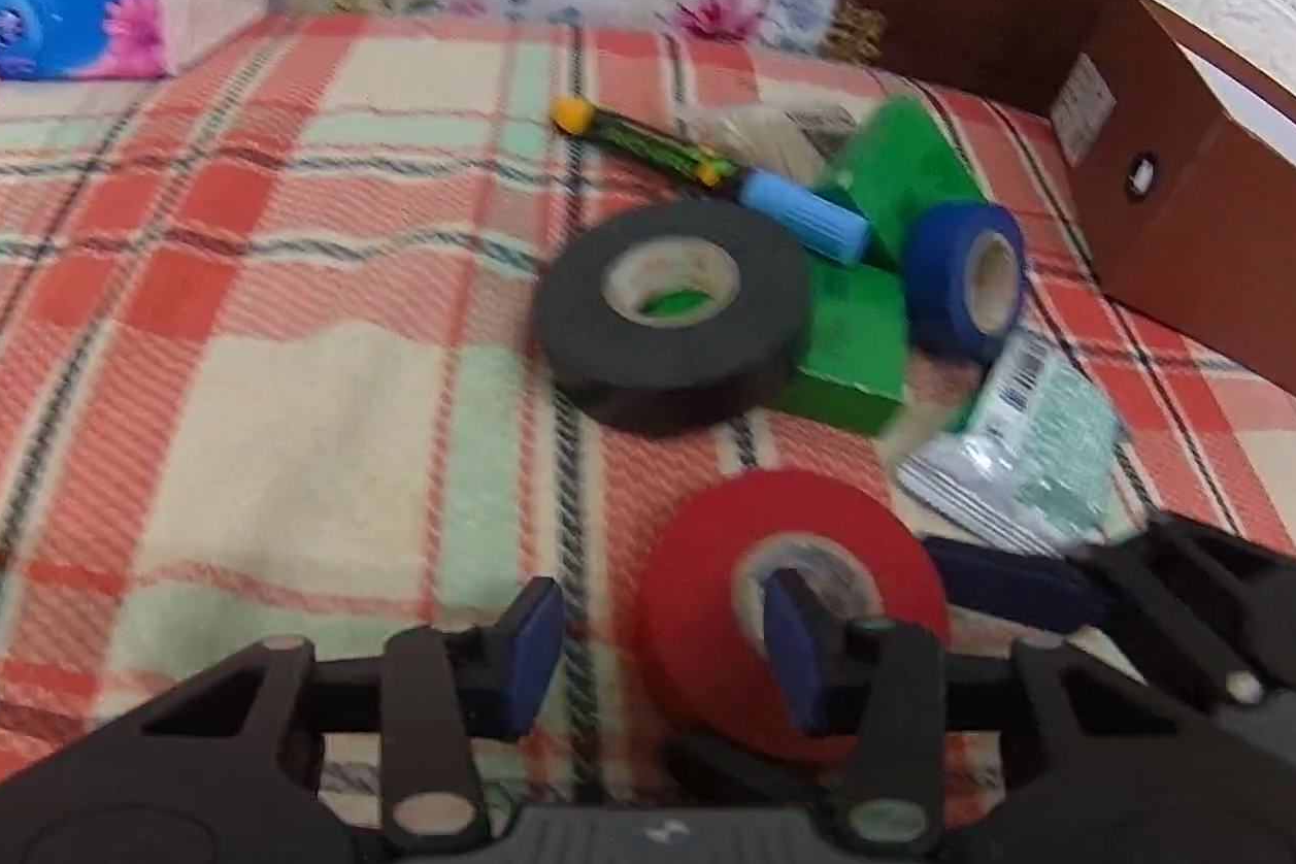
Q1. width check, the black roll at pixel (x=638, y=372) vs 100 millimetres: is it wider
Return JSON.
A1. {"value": false}

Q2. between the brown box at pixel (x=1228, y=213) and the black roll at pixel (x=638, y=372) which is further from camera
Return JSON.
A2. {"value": "brown box"}

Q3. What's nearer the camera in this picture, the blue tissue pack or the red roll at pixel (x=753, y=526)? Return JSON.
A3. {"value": "red roll"}

